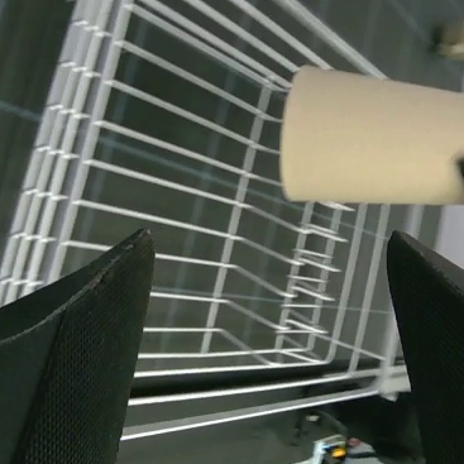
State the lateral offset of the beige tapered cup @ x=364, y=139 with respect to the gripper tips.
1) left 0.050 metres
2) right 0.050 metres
2

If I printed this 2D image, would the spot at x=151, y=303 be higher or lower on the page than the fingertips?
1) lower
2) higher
1

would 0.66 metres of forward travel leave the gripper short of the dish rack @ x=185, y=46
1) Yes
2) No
2

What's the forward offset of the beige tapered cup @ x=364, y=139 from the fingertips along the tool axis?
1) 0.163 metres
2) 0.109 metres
2

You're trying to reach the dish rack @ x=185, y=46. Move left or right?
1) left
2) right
1

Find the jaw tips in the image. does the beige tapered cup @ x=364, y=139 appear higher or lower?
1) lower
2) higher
2

